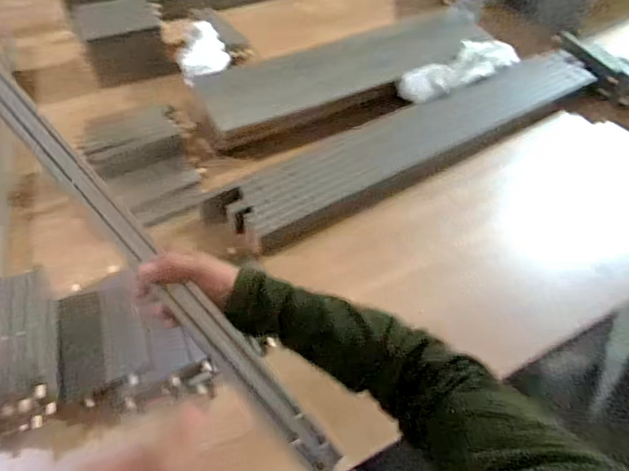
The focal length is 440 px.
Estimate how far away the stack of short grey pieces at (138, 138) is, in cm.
78.2
